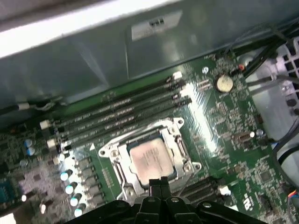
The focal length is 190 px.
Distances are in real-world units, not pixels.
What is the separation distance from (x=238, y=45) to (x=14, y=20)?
247 mm

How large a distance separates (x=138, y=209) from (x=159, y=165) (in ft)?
0.330

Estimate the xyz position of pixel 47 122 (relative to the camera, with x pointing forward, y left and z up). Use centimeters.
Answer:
(18.5, 10.1, -0.9)

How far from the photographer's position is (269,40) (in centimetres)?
24.5

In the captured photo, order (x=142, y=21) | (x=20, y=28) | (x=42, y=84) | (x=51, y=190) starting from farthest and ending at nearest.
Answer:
1. (x=51, y=190)
2. (x=42, y=84)
3. (x=142, y=21)
4. (x=20, y=28)

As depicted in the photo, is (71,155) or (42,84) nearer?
(42,84)

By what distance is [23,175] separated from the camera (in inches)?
7.75

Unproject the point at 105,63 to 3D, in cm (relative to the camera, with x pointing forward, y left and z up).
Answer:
(13.4, 3.1, 3.7)

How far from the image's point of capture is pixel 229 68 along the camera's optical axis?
0.740 ft

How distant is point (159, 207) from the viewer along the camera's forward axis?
98mm

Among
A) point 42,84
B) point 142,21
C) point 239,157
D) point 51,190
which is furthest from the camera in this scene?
point 239,157

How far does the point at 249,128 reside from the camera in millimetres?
224

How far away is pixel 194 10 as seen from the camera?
105 mm

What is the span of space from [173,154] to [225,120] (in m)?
0.077

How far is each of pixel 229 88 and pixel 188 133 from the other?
0.236 feet

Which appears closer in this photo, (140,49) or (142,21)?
(142,21)

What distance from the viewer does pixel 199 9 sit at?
0.349 ft

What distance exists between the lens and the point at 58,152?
0.186 m

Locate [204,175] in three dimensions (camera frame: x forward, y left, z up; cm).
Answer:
(21.5, -6.5, -7.2)

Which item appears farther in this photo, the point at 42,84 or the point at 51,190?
the point at 51,190

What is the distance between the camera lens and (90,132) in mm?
204
